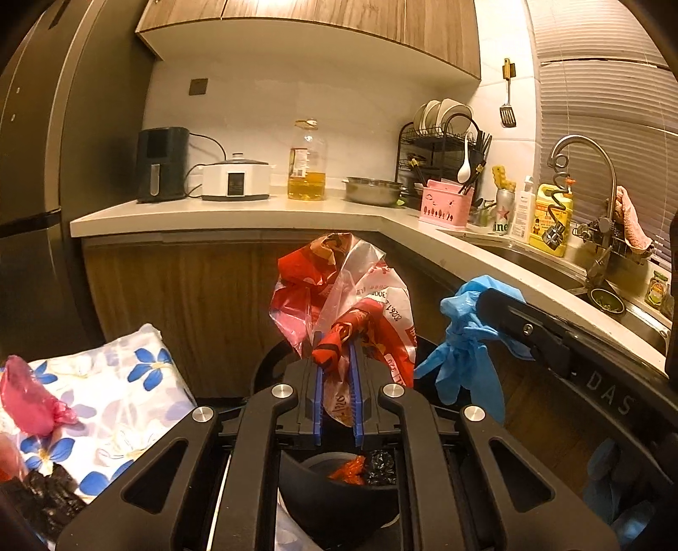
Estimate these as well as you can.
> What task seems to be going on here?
Crumpled plastic bags seem to be being picked up and put into a black bin.
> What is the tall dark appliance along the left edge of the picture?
It looks like a refrigerator.
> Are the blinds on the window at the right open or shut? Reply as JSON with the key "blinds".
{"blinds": "shut"}
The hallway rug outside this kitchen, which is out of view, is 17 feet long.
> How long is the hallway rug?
The hallway rug is 17 feet long.
> Depth to the countertop at (263, 212), please. Measure in mm.
657 mm.
